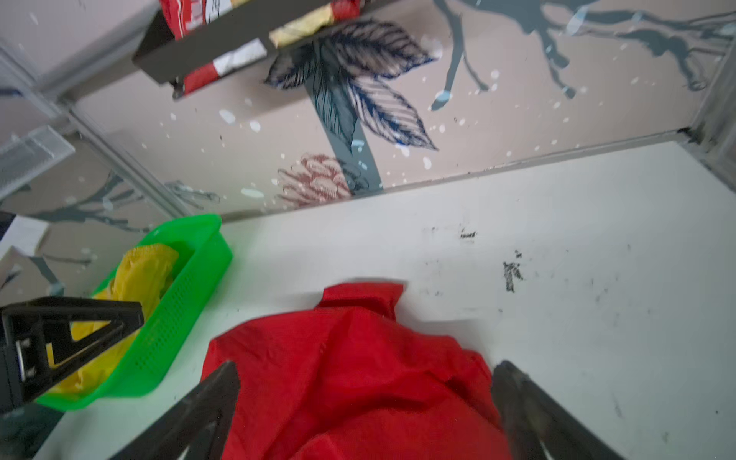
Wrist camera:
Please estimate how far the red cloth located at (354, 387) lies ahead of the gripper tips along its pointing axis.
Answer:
About 12.9 centimeters
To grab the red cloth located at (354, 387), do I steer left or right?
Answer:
Left
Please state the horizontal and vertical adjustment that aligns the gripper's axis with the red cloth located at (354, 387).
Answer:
Left by 1.3 centimeters and down by 20.6 centimeters
